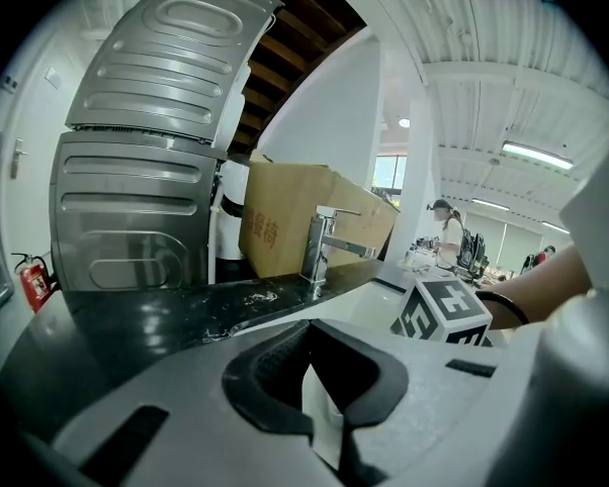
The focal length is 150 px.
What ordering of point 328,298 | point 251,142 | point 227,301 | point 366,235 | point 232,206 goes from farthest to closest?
1. point 251,142
2. point 232,206
3. point 366,235
4. point 328,298
5. point 227,301

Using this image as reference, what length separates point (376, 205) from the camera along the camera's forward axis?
511mm

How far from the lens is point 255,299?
23.5 cm

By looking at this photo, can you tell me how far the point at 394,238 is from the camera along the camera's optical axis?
150.9cm

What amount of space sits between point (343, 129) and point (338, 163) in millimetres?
276

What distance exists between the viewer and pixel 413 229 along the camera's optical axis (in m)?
1.367

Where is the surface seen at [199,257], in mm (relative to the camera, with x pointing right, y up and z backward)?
(-338, -43, -438)

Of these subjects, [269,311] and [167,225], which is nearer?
[269,311]

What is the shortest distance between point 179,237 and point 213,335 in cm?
37.2

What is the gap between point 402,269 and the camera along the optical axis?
63.9 cm

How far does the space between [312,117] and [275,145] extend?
574 millimetres

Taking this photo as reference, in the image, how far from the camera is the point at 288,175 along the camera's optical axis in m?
0.433

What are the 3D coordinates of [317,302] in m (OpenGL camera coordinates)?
(0.024, -0.113, -0.279)

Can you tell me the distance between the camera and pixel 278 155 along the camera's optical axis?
154.7 centimetres

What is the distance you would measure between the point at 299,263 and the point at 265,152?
186.3 centimetres

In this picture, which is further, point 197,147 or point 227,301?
point 197,147

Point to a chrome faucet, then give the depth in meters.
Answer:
(320,245), 0.325 meters

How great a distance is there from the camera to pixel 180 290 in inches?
7.93

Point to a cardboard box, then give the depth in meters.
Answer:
(283, 221), 0.448 meters

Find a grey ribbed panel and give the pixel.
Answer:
[133, 170]
